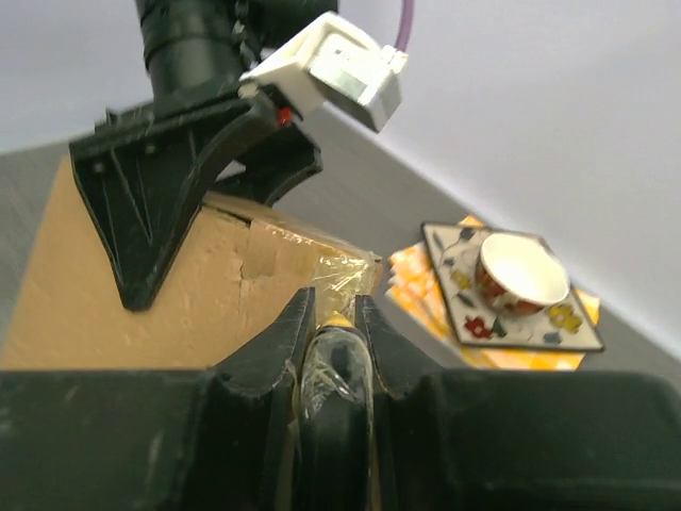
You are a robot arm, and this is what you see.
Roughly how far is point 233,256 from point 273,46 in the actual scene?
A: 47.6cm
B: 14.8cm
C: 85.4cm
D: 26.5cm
B
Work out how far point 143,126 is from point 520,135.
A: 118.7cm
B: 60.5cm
B
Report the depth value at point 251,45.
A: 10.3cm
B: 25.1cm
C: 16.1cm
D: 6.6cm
B
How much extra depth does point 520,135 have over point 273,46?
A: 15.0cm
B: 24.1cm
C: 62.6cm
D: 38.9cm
D
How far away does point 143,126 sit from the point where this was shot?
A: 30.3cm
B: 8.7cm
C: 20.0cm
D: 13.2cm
C
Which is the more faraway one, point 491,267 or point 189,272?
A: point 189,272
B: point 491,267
B
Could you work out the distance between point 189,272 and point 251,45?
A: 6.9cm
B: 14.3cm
B
